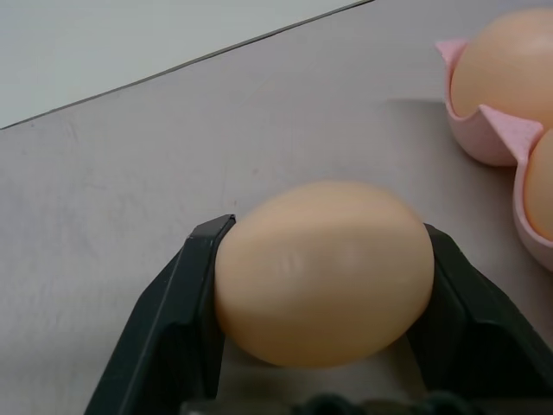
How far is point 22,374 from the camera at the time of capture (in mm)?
80

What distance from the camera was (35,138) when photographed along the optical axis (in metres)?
0.12

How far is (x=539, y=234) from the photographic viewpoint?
3.11 inches

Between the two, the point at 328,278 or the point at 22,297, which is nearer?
the point at 328,278

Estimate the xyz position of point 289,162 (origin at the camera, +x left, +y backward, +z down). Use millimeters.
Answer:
(-5, -120, -16)

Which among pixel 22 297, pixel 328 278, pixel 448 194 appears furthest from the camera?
pixel 448 194

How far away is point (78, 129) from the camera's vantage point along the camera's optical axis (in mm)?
125

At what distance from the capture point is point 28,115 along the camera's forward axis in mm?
125

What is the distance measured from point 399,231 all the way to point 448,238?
22mm

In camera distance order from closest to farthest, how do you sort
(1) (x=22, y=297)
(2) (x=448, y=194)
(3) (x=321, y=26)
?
(1) (x=22, y=297) < (2) (x=448, y=194) < (3) (x=321, y=26)

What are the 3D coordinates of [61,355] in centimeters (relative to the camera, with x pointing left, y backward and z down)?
(5.3, -8.3, 3.6)

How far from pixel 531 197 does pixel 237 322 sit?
75mm

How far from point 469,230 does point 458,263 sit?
36 mm

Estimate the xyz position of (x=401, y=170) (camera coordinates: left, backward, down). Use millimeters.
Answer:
(-43, -118, -13)

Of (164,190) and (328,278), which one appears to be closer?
(328,278)

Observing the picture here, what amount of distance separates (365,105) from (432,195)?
47 mm

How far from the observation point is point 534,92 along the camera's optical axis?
8.8cm

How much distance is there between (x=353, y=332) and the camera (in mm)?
63

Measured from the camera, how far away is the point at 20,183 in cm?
11.0

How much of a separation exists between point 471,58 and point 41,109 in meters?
0.15

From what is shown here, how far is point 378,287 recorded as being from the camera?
0.206ft

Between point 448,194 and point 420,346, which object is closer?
point 420,346

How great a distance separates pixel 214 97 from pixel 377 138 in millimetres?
66
